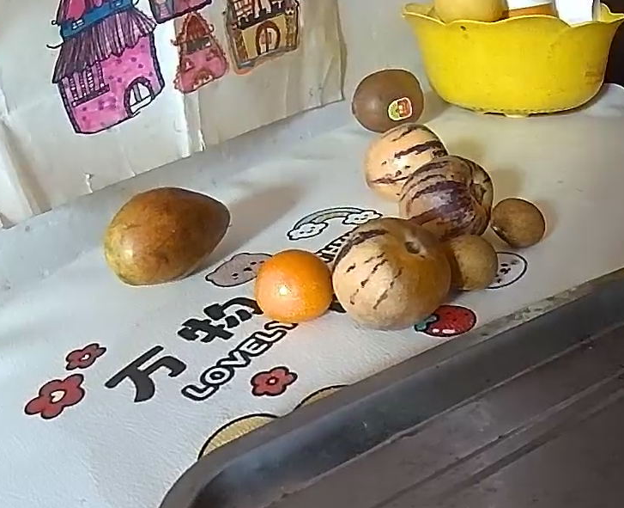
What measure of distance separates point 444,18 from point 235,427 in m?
0.41

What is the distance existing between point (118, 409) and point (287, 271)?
0.310 ft

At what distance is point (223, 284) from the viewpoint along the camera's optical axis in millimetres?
343

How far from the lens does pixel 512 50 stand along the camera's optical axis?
0.50 m

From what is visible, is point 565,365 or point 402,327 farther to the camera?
point 402,327

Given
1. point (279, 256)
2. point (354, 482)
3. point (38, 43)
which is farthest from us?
point (38, 43)

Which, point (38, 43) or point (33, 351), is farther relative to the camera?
point (38, 43)

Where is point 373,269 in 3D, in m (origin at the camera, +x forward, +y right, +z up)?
(0.254, 0.025, -0.006)

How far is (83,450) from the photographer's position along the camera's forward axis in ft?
0.78

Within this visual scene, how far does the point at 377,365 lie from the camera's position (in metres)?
0.25

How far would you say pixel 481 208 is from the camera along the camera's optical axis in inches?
12.80

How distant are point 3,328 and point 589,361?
12.42 inches

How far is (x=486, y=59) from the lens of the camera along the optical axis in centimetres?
51.9

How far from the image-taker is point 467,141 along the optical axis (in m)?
0.51

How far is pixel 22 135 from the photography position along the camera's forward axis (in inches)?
14.51

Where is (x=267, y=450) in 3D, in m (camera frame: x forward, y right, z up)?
(0.199, -0.016, -0.062)

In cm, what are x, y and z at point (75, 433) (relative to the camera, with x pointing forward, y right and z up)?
(24.8, -10.2, -6.8)

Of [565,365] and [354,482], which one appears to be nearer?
[354,482]

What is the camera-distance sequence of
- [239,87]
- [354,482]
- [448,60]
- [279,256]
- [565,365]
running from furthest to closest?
[448,60] → [239,87] → [279,256] → [565,365] → [354,482]

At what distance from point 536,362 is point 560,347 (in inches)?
0.56

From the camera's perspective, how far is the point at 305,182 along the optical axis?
471 mm

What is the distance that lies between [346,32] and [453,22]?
0.375ft

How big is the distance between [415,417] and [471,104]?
16.35 inches
